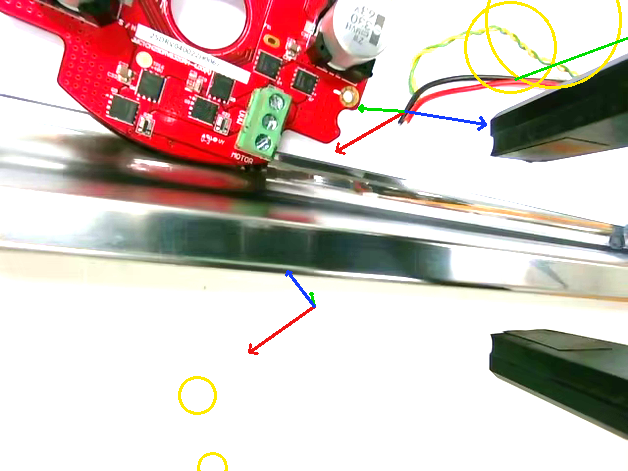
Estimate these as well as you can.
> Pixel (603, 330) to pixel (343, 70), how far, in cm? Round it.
I get 16 cm.
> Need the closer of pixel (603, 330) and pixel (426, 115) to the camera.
Pixel (426, 115) is the nearer one.
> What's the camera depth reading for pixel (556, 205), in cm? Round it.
Roughly 15 cm from the viewpoint.
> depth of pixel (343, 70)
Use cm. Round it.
Pixel (343, 70) sits about 10 cm away.
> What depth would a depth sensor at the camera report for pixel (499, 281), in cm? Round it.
I'd say 10 cm.
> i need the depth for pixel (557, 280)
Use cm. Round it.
It's roughly 11 cm from the lens.
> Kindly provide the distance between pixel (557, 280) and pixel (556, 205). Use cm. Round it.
I get 5 cm.
